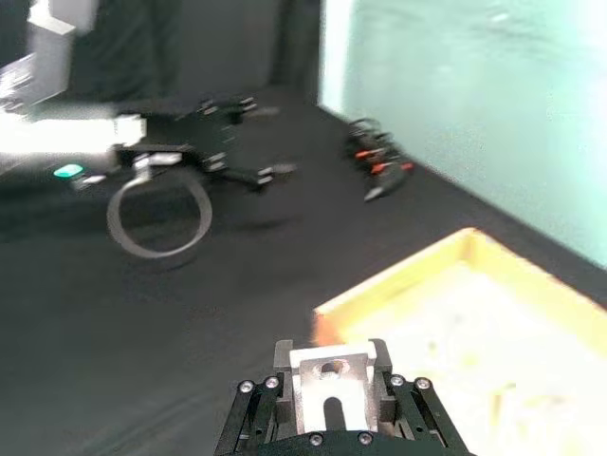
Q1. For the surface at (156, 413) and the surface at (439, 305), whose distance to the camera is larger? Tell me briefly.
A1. Probably the surface at (439, 305).

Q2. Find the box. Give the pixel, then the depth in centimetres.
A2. (417, 286), 36.1 cm

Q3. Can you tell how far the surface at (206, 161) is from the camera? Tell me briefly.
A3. Approximately 30.9 cm.

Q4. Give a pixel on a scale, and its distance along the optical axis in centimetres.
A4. The camera can't see the scale from here.

